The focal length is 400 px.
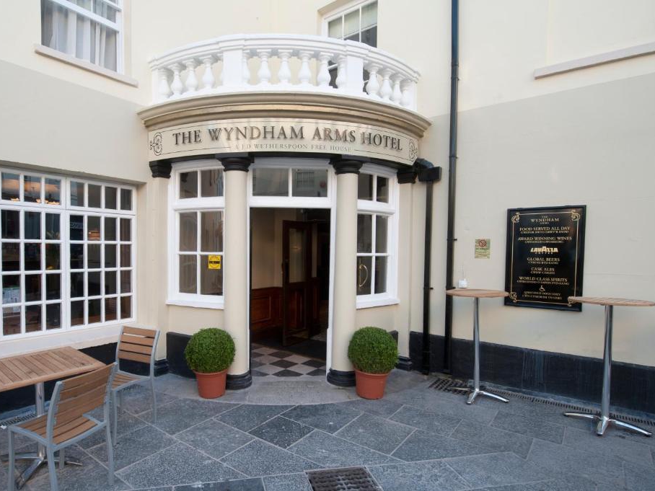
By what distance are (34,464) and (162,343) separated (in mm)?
2600

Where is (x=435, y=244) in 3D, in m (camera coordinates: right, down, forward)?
(1.59, -0.01, 5.98)

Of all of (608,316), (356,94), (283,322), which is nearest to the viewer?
(608,316)

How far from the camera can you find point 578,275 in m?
4.93

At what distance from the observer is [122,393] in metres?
4.28

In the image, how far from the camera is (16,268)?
452 cm

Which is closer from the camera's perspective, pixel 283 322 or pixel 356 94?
pixel 356 94

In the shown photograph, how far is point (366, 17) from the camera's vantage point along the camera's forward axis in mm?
6918

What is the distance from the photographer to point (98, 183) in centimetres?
527

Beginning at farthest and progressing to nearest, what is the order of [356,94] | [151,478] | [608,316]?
1. [356,94]
2. [608,316]
3. [151,478]

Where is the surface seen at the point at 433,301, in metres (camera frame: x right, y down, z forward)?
(1.57, 0.84, 6.03)

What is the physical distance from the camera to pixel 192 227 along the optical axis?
5.82 meters

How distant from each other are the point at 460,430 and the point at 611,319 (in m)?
1.95

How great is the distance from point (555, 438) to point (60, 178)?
630 cm

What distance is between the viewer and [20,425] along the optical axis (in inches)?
115

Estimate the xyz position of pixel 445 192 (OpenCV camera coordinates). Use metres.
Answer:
(1.71, -0.77, 5.90)

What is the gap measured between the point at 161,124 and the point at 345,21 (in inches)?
154

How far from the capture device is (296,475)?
3347mm

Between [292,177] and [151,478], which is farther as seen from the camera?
[292,177]

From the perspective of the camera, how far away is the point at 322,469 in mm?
3462

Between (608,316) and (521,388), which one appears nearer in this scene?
(608,316)

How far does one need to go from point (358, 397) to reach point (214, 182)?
11.6ft

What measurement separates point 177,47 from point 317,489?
5.79 meters
